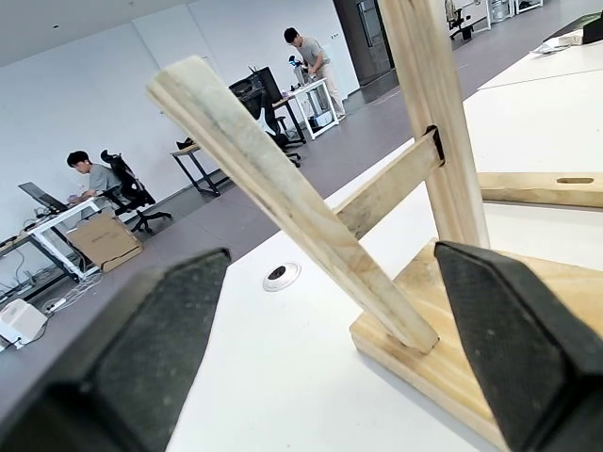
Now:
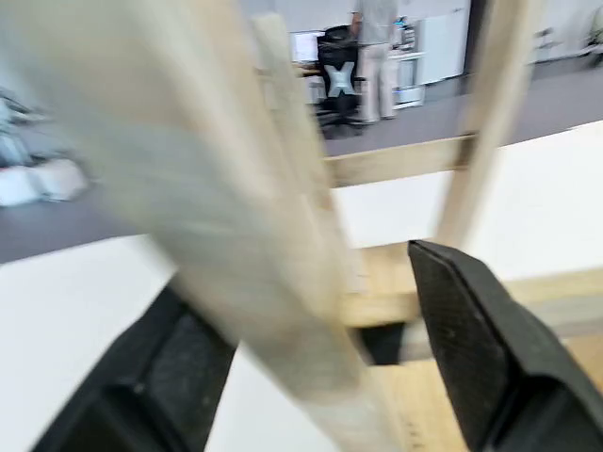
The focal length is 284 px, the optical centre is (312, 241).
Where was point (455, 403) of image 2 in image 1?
on the gripper
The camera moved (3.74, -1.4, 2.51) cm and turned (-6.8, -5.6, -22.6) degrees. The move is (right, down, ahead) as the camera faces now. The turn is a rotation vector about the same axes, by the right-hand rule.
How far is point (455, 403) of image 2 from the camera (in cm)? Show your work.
Same point in image 1: it moves with the camera, so can't triangulate
Estimated depth ≈ 6.8 cm
